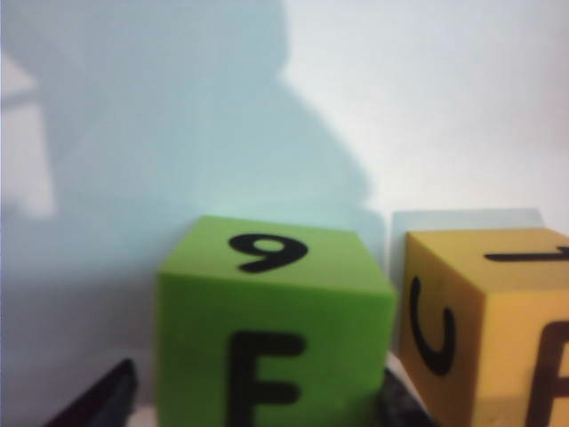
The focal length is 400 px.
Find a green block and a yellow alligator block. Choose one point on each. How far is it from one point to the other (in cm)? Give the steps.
Green block: at (276, 311), depth: about 8.6 cm
Yellow alligator block: at (484, 355), depth: about 9.4 cm
Gap in the image plane: about 4.9 cm
Depth gap = 9.4 - 8.6 = 0.8 cm
Total distance = sqrt(gap in the image plane^2 + depth gap^2) = sqrt(4.9^2 + 0.8^2) = 5.0 cm
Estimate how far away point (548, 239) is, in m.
0.129
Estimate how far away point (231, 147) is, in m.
0.127
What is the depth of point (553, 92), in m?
0.130
